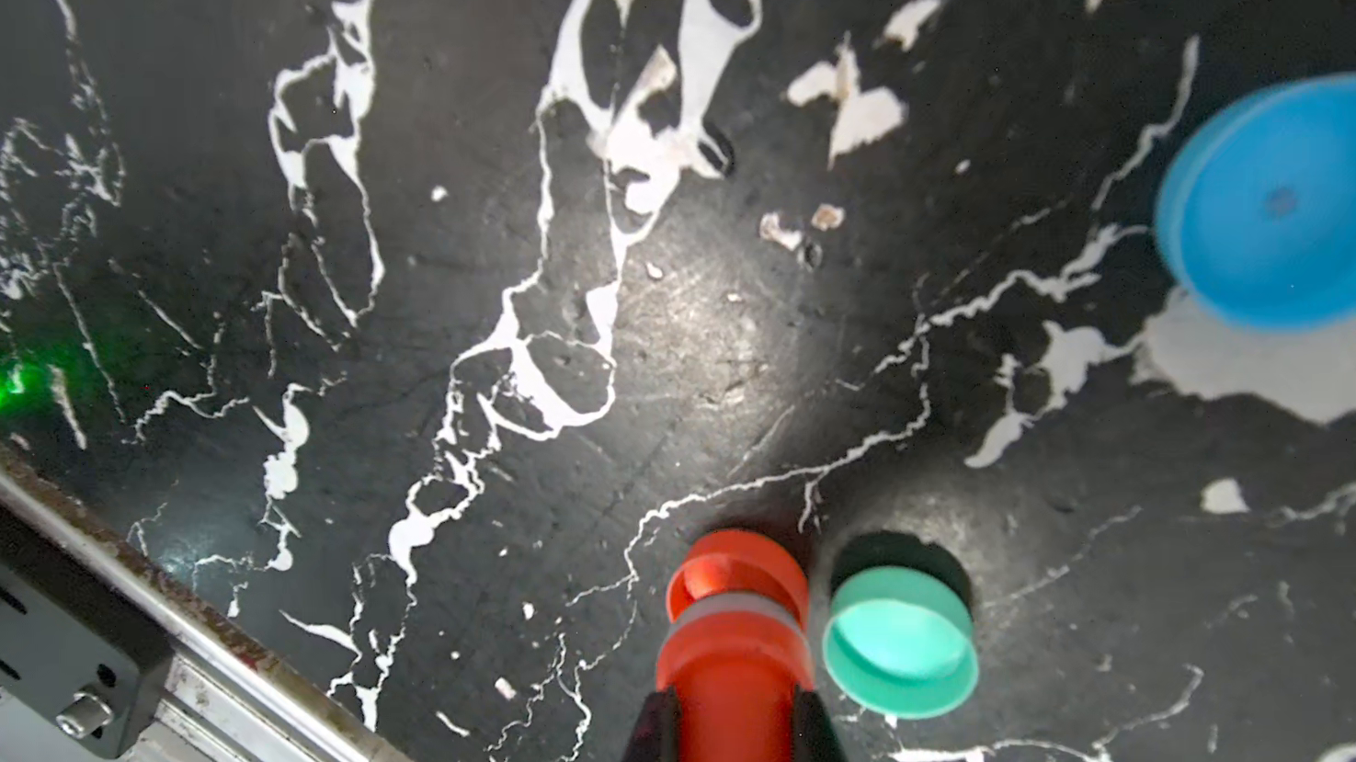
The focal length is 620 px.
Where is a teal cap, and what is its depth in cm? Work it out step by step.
Position in the image: (897, 646)
Edge pixels: (824, 642), (972, 642)
Span in pixels = 972 - 824 = 148 px
True span ≈ 2.6 cm
Depth = focal length × true span / span in pixels = 620 × 2.6 / 148 = 10.9 cm
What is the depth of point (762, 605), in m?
0.096
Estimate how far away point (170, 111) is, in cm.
11.0
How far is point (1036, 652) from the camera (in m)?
0.110
